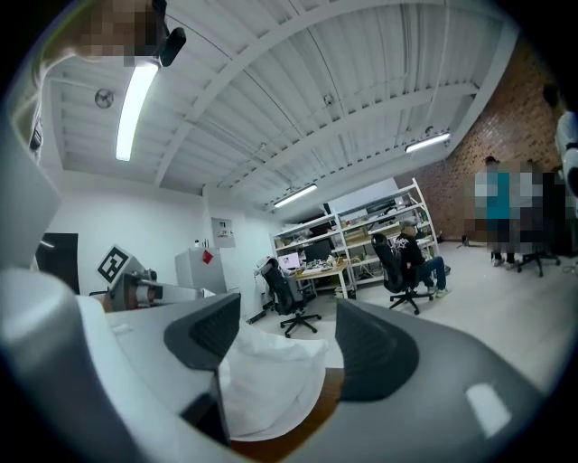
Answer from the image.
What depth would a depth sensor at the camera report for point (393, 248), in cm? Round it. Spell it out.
One hundred thirty centimetres
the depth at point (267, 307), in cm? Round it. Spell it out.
Two hundred fifty-two centimetres
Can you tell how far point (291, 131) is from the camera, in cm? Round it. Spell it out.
One hundred seventy-seven centimetres
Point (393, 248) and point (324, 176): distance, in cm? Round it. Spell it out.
Two hundred forty-eight centimetres
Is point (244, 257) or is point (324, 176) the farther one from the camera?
Point (324, 176)
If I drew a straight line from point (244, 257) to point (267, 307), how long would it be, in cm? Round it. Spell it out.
One hundred twelve centimetres
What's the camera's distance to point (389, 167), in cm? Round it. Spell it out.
Two hundred sixty-eight centimetres
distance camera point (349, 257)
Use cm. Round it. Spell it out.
Two hundred forty-five centimetres
